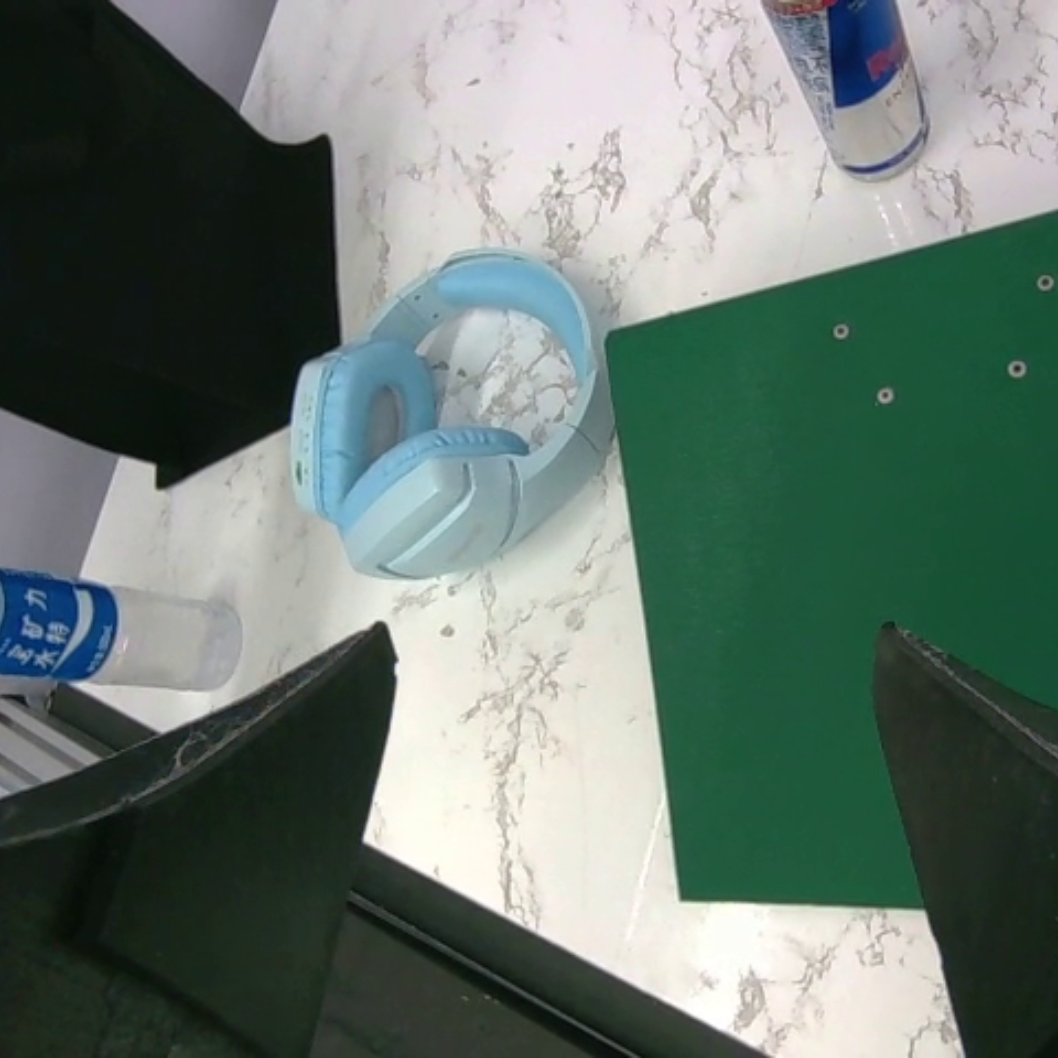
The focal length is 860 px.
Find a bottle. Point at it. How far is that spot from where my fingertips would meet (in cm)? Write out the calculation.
Where the fingertips would meet: pixel (630, 651), depth ≈ 14.9 cm
Bottle: pixel (12, 622), depth ≈ 49.1 cm
Forward = object depth - fingertip depth = 49.1 - 14.9 = 34.2 cm
Right of the fingertips ≈ -36.1 cm
Down from the fingertips ≈ 3.2 cm
Straight-line distance = sqrt(forward^2 + right^2 + down^2) = sqrt(34.2^2 + (-36.1)^2 + 3.2^2) = 49.8 cm
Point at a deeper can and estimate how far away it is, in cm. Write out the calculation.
Location: (845, 45)
Edge pixels: (807, 97), (909, 51)
Span in pixels = sqrt((909 - 807)^2 + (97 - 51)^2) = 112 px
True span ≈ 5.0 cm
Distance from the camera = focal length * true span / span in pixels = 860 * 5.0 / 112 = 38.4 cm
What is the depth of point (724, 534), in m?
0.41
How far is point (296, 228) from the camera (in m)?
0.67
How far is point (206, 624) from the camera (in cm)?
60.8
